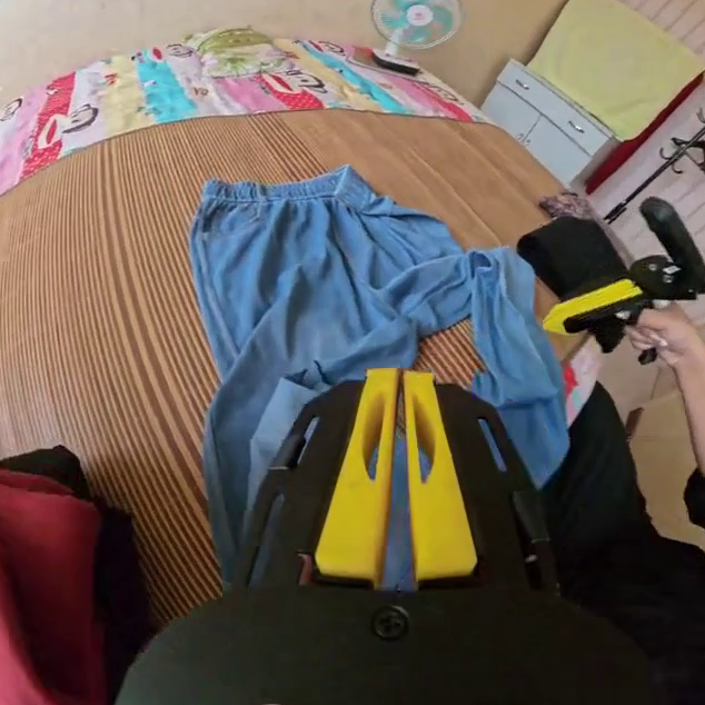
1. What's the camera depth reading for point [465, 245]? Answer in centimeters. A rough figure will do.
61 centimetres
2. Determine whether point [398, 257] is positioned at a distance of less than 40 centimetres from the camera. Yes or no?
No
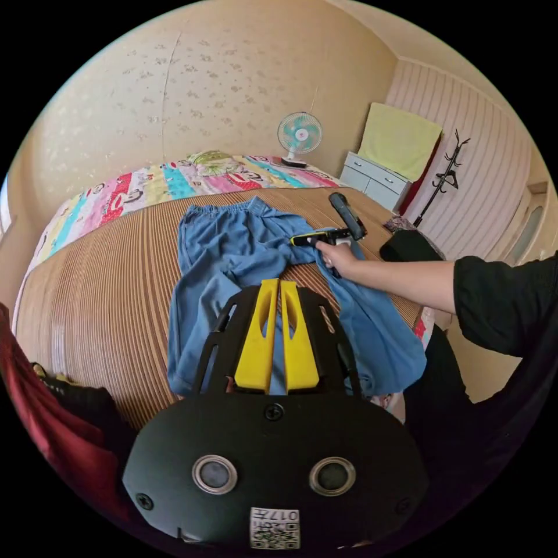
3. What's the camera depth reading for point [160, 392]? Answer in centimeters. A rough figure will do.
20 centimetres
4. Determine whether point [182, 193] is positioned at a distance of less than 40 centimetres from the camera. Yes or no?
No
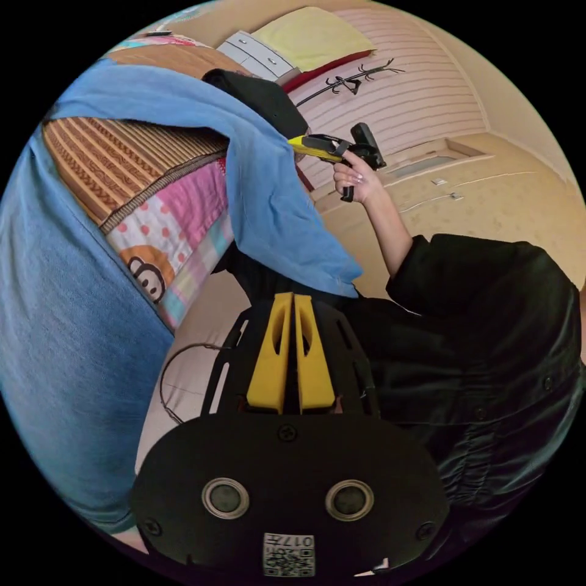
5. What's the camera depth reading for point [204, 156]? Answer in centimeters. A rough figure will do.
18 centimetres
6. Determine whether point [273, 435] is positioned at a distance of less than 10 centimetres from the camera. Yes or no?
Yes
